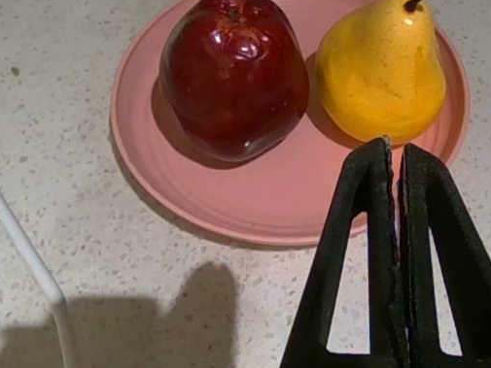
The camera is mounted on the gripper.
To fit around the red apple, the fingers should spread 0.07 meters.
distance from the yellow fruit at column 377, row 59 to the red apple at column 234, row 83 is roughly 0.07 meters
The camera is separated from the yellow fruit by 0.31 meters.
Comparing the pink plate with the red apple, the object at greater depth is the pink plate.
